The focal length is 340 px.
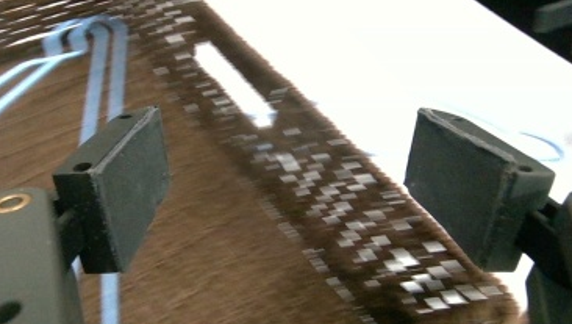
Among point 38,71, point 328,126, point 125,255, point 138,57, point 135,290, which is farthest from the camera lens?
point 138,57

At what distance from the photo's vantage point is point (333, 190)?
0.649 ft

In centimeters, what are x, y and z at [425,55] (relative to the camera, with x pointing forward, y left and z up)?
(45.5, -18.4, 14.1)

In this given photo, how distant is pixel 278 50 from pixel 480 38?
0.331 metres

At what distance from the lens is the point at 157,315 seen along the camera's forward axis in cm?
20.6

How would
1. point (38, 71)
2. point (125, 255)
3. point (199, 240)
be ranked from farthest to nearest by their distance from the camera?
point (38, 71) → point (199, 240) → point (125, 255)

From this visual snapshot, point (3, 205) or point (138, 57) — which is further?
point (138, 57)

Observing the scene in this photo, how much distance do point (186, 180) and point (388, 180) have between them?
16.0 cm

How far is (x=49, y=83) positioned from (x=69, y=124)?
4.9cm

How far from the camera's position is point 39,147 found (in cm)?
24.5

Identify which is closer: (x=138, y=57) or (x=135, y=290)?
(x=135, y=290)

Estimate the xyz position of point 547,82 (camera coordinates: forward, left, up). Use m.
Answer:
(0.493, -0.368, 0.112)

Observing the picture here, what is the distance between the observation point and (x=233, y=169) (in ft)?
0.900

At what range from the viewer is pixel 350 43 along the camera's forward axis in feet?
1.403

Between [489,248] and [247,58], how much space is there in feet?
0.510

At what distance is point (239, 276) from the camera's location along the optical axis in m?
0.233

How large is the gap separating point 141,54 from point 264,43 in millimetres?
136

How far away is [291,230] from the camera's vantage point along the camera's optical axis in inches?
10.19

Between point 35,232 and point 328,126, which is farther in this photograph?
point 328,126

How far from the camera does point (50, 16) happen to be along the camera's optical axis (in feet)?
0.957

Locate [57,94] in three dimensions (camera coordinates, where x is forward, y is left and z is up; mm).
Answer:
(273, 193, 57)

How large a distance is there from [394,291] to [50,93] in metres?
0.301

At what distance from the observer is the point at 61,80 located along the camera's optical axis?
28.2 centimetres
